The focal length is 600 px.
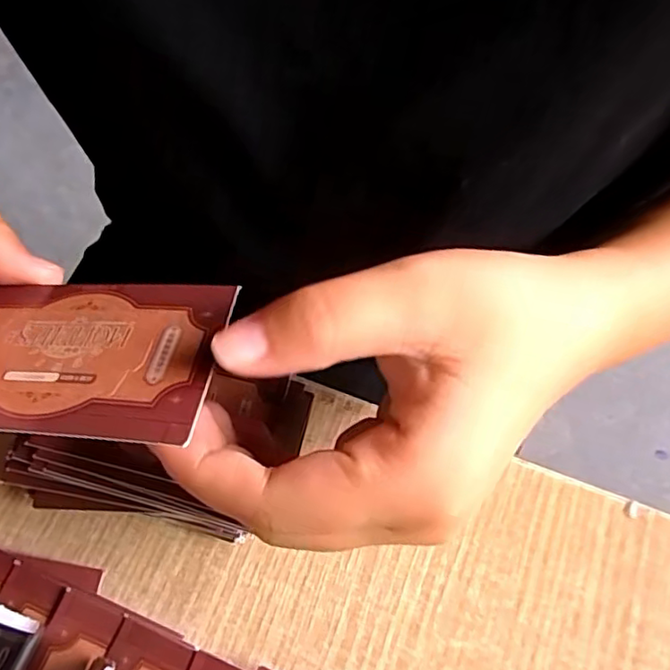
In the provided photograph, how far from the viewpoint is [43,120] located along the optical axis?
4.935 feet

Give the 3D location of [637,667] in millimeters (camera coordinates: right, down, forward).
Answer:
(94, 108, 204)

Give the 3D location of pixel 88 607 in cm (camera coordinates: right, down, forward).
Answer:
(-8.5, 9.4, 18.8)

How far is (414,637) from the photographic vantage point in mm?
204

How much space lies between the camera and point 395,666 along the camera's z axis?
0.198 m

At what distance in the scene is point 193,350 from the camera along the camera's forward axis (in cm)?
14.6

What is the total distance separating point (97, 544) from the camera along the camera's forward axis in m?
0.208

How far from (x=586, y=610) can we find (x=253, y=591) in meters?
0.112

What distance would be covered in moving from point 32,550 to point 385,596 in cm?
13.1

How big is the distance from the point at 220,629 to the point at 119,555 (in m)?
0.046

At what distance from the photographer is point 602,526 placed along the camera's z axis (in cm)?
22.9

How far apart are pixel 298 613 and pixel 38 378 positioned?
123 mm

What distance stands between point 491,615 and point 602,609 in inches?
1.44

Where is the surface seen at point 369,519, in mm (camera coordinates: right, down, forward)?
(6, 43, 136)

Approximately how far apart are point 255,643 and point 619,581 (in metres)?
0.126

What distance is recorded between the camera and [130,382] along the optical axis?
0.456ft

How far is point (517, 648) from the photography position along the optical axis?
0.668 feet

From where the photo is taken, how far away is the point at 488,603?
0.211 metres

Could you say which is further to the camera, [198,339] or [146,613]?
[146,613]
